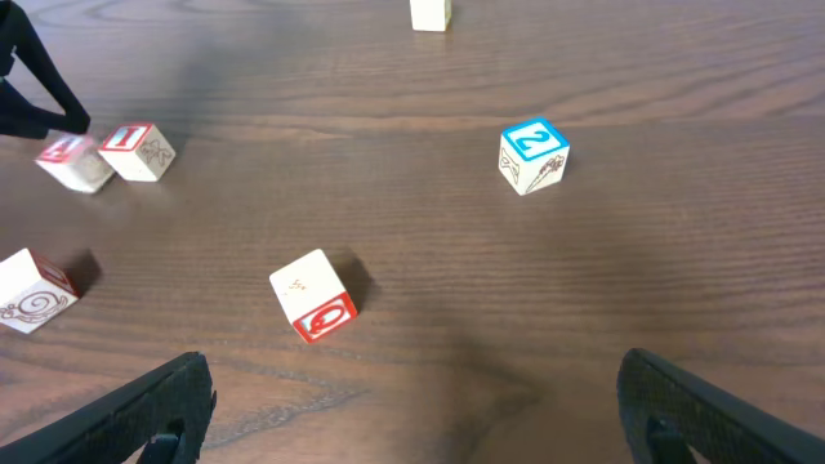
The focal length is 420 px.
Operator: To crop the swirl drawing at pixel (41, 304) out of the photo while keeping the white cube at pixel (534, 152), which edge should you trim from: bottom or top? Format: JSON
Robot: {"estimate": "bottom"}
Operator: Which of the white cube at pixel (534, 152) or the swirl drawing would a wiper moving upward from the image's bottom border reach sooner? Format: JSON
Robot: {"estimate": "the swirl drawing"}
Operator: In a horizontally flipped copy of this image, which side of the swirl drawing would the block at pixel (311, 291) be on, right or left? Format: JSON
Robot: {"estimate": "left"}
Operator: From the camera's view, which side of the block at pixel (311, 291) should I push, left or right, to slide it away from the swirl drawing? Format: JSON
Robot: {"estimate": "left"}
